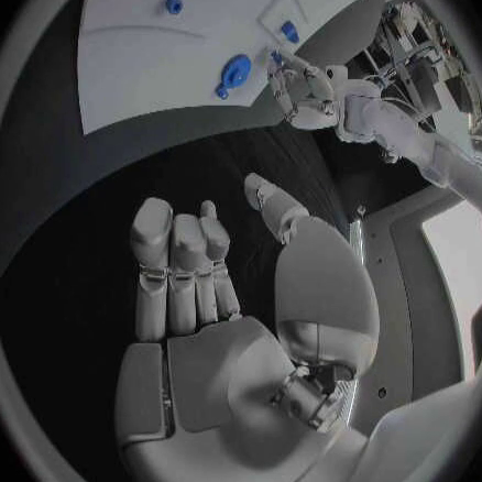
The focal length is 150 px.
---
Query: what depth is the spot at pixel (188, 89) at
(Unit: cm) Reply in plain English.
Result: Judging by eye, the spot at pixel (188, 89) is 17.9 centimeters from the camera.
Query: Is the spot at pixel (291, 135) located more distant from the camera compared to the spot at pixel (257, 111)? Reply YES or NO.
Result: YES
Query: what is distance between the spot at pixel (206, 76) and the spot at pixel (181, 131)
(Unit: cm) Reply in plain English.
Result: distance from the spot at pixel (206, 76) to the spot at pixel (181, 131) is roughly 11.6 centimeters
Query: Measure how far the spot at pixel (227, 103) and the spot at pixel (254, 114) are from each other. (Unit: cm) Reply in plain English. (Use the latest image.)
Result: The spot at pixel (254, 114) lies at a distance from the spot at pixel (227, 103) of about 18.2 centimeters.
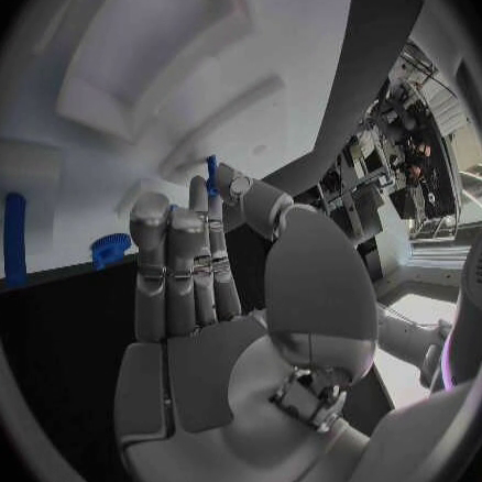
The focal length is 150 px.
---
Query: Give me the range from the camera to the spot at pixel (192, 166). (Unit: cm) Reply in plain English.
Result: In this image, the depth of the spot at pixel (192, 166) is roughly 11.8 centimeters.
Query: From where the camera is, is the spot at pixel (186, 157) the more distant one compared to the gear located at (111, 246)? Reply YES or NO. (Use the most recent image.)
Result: NO
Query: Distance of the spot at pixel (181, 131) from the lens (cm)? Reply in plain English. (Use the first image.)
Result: Judging by eye, the spot at pixel (181, 131) is 26.4 centimeters from the camera.
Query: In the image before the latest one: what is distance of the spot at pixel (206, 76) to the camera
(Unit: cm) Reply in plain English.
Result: The distance between the lens and the spot at pixel (206, 76) is 17.6 centimeters.
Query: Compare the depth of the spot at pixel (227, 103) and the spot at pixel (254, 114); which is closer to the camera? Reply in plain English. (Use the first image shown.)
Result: Between the spot at pixel (227, 103) and the spot at pixel (254, 114), the lens is nearest to the spot at pixel (227, 103).
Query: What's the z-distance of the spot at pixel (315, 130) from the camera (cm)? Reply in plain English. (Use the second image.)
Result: The estimated depth of the spot at pixel (315, 130) from the camera is 14.8 centimeters.
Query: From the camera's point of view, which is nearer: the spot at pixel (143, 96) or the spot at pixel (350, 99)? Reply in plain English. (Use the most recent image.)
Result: Out of the spot at pixel (143, 96) and the spot at pixel (350, 99), closest to the camera is the spot at pixel (143, 96).
